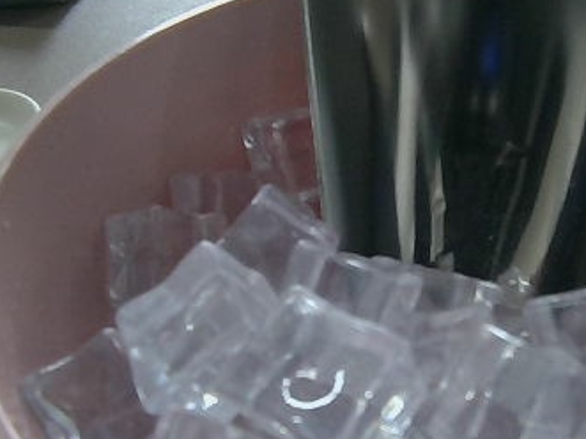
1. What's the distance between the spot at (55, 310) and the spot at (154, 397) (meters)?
0.030 m
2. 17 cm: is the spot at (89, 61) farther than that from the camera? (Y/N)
Y.
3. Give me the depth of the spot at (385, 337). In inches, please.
Estimated at 6.9 in.
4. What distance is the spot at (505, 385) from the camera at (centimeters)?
16.2 cm, roughly.
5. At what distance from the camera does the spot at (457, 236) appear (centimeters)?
19.3 cm, roughly.
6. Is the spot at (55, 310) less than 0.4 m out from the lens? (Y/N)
Y.
